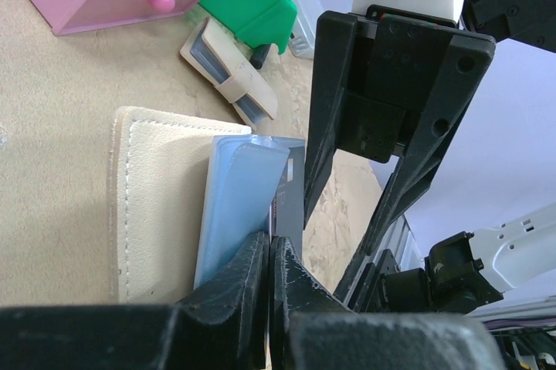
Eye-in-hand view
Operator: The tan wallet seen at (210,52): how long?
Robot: 109 mm.
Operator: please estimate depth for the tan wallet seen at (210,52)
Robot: 295 mm.
